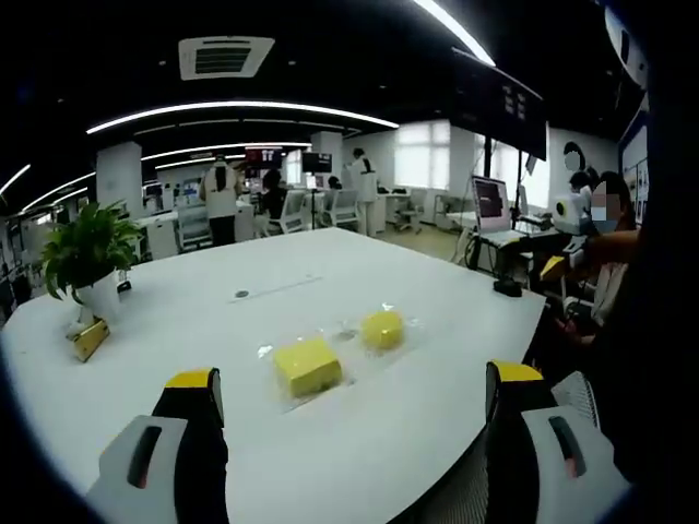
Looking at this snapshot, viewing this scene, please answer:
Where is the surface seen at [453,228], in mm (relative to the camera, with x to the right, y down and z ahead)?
(2180, -732, 4695)

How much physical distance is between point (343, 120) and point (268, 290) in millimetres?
6234

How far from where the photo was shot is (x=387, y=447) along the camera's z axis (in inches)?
8.43

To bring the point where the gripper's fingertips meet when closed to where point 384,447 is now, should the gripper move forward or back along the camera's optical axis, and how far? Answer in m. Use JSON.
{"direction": "forward", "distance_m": 0.090}

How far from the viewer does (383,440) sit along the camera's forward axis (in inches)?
8.79

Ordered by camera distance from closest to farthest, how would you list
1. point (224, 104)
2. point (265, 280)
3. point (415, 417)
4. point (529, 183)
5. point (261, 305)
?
1. point (415, 417)
2. point (261, 305)
3. point (265, 280)
4. point (224, 104)
5. point (529, 183)

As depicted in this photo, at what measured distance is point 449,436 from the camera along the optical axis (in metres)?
0.217

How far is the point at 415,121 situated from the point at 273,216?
4408mm

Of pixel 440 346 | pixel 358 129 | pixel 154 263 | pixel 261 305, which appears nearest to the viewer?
pixel 440 346

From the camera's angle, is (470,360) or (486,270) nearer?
(470,360)

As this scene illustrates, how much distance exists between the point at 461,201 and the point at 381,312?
478.9cm

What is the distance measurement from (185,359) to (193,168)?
6.935 meters

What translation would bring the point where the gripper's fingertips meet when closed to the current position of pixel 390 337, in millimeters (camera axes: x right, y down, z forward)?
(68, 85, 271)

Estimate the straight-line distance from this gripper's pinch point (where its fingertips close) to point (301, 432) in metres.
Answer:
0.208

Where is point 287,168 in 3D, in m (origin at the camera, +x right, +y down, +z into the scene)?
(-2.014, -2.849, 6.452)

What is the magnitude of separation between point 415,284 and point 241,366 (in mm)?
499

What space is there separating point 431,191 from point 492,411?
18.018 feet

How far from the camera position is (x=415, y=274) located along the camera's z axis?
2.365 feet

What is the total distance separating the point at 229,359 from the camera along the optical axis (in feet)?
1.126

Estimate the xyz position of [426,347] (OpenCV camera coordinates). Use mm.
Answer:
(135, 159, 396)

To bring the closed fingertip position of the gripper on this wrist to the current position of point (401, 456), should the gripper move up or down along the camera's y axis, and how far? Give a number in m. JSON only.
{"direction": "down", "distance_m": 0.181}

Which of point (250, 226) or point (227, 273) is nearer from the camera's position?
point (227, 273)

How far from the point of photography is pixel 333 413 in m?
0.266

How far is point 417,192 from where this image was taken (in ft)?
15.631

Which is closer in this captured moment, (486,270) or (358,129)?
(486,270)

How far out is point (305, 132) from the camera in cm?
611.9

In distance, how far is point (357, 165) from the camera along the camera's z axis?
11.175 feet
